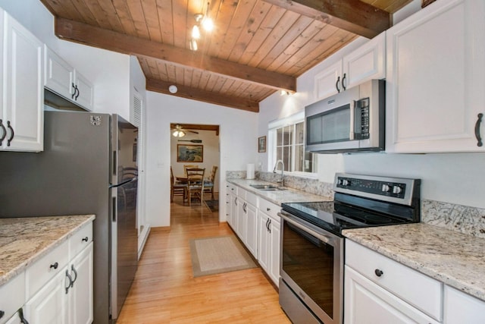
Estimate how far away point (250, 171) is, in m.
4.191
